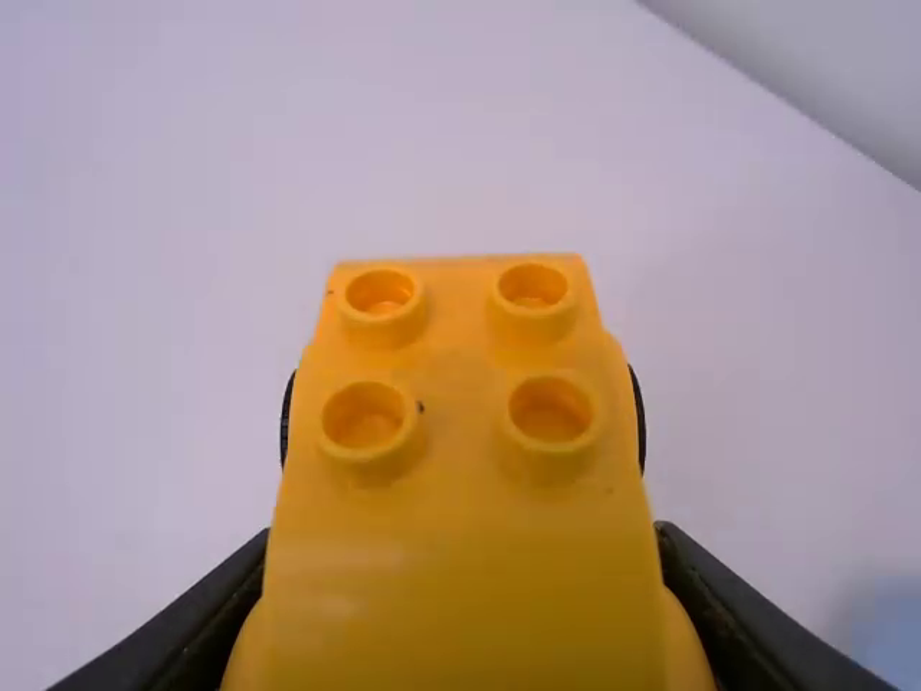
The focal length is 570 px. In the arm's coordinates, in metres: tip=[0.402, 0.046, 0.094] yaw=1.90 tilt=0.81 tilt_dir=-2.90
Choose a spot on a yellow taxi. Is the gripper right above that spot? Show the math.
Yellow taxi: pixel (461, 504)
Going straight down, the gripper lands at: (466, 559)
Offset right in the picture ≈ -0.003 m
Offset up in the picture ≈ 0.005 m
Picture right, in the arm's axes = (cos(yaw), sin(yaw)) = (cos(1.90), sin(1.90)) = (-0.323, 0.946)
Picture up, in the arm's axes = (-sin(yaw), cos(yaw)) = (-0.946, -0.323)
Move = offset right × picture right + offset up × picture up = -0.003 × (-0.323, 0.946) + 0.005 × (-0.946, -0.323) = (-0.004, -0.004) m
Goal = tip + move = (0.402, 0.046) + (-0.004, -0.004) = (0.398, 0.042) m
Distance to move = √((-0.004)² + (-0.004)²) = 0.006 m
Lined up (within 0.02 m)? 0.006 < 0.02, so yes
